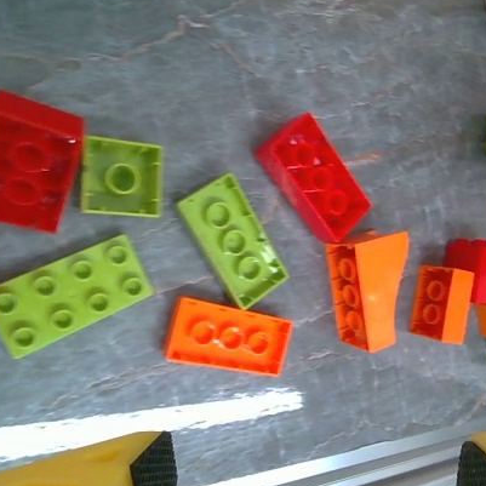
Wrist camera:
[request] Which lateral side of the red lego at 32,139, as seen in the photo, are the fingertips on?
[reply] Right.
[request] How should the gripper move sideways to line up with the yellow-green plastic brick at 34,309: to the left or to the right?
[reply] Left.
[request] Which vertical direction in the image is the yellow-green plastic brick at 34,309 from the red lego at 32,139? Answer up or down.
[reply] Down.
